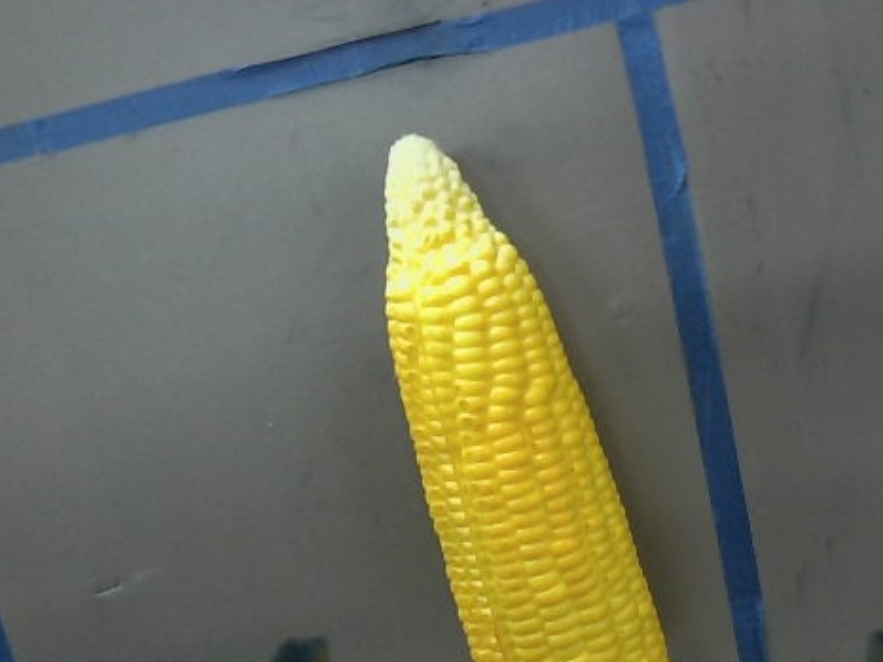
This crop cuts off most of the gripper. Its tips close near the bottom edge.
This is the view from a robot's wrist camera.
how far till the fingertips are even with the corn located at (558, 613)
0.05 m

